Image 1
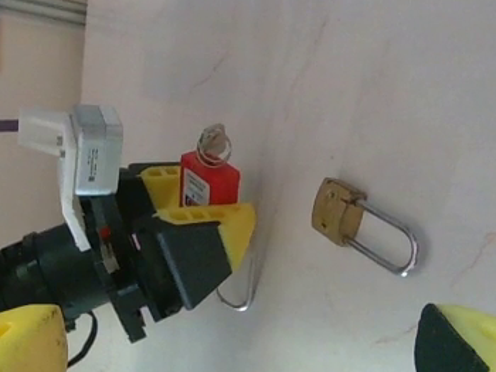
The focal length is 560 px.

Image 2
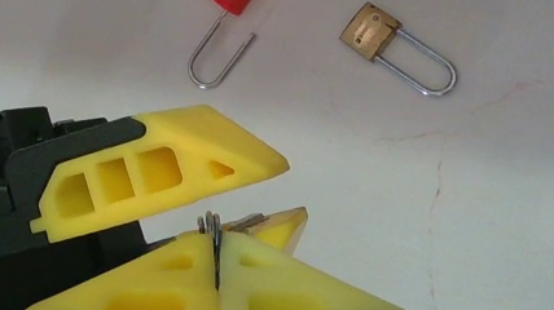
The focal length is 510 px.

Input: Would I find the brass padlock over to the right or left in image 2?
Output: Right
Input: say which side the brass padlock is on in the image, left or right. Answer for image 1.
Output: Right
